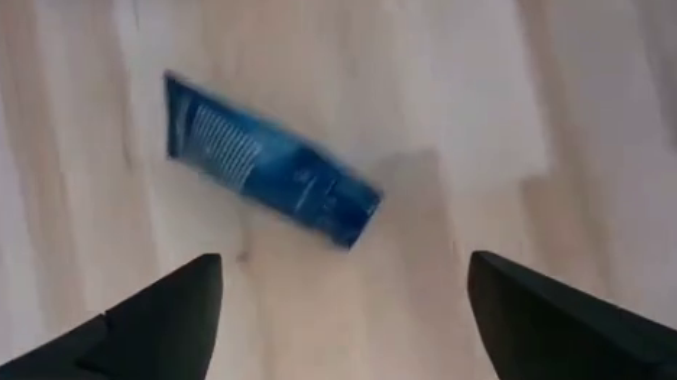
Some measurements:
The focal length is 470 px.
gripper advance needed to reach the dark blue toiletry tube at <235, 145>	8.8 centimeters.
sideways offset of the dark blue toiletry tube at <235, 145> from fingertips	Left: 4.0 centimeters.
